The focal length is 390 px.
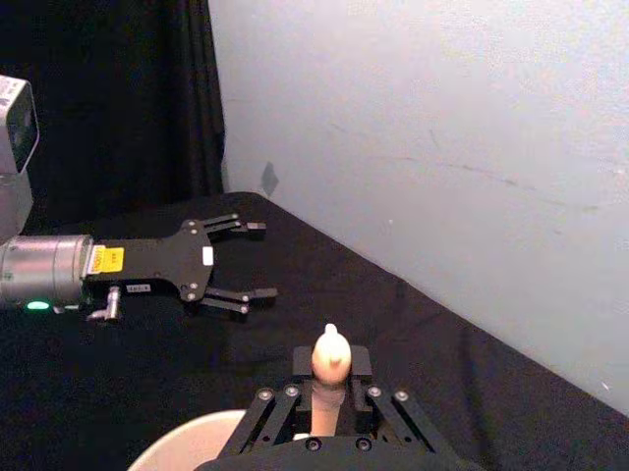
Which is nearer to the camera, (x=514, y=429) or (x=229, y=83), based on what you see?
(x=514, y=429)

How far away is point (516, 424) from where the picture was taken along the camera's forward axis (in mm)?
337

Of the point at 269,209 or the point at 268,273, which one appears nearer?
the point at 268,273

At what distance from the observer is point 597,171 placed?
32.2 cm

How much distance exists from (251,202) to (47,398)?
511mm

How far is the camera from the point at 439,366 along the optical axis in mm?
396

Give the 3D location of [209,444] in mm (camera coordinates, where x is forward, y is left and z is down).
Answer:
(258, 69, 141)

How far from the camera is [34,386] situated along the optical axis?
36.4 cm

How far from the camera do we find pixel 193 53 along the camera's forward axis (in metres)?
0.83

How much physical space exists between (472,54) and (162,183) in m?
0.76

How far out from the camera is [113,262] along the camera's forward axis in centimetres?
30.9

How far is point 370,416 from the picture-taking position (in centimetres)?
13.1

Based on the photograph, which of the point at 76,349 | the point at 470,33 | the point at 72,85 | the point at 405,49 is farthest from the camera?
the point at 72,85

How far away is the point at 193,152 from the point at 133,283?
0.65 meters

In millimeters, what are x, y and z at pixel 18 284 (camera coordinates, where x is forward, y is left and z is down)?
(277, 213, 35)

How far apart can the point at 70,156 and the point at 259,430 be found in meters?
0.87

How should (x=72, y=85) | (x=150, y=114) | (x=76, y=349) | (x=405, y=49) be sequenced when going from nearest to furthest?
(x=76, y=349) → (x=405, y=49) → (x=72, y=85) → (x=150, y=114)

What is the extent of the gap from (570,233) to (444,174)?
0.472 feet

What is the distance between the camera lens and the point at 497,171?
393 mm

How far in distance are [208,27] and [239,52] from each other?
0.13 m

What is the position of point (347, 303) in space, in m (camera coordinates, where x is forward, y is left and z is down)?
(0.494, -0.045, 0.087)

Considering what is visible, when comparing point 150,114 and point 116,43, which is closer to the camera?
point 116,43

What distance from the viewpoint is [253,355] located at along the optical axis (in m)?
0.41
